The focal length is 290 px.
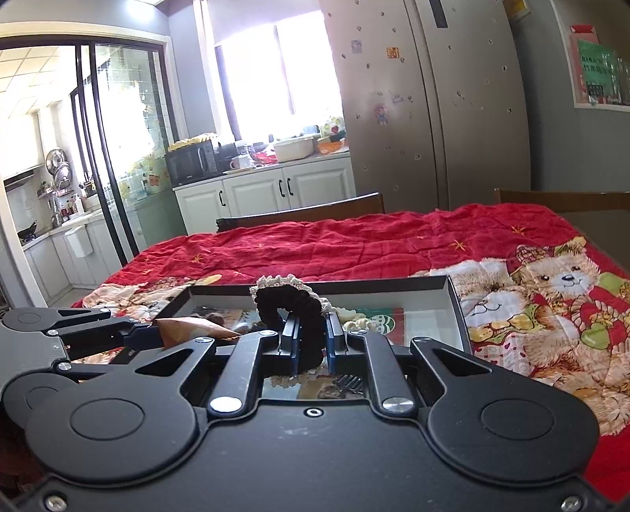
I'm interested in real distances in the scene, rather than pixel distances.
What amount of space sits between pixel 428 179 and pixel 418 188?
0.207 feet

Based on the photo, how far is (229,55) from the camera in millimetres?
1955

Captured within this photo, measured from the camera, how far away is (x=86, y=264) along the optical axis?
2.400 metres

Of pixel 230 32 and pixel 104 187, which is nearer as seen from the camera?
pixel 104 187

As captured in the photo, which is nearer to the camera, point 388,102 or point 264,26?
point 388,102

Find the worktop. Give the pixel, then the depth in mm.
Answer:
(551, 235), 344 mm

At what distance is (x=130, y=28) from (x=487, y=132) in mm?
2432

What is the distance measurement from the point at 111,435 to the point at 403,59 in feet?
4.624

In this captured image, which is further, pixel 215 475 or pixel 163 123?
pixel 163 123

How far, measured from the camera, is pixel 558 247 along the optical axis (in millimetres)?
307

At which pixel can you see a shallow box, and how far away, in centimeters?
[452, 294], 24.7 centimeters

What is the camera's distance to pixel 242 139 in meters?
2.223

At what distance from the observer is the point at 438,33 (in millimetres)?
960

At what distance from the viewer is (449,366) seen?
3.00 inches

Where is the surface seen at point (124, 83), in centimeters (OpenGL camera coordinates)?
(-144.4, 125.9, -164.0)

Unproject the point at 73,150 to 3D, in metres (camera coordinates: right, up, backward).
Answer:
(-3.078, 1.258, -2.677)

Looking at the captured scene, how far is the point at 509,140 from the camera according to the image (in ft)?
3.533

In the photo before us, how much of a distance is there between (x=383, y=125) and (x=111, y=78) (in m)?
1.971

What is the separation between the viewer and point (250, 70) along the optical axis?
1.983 metres
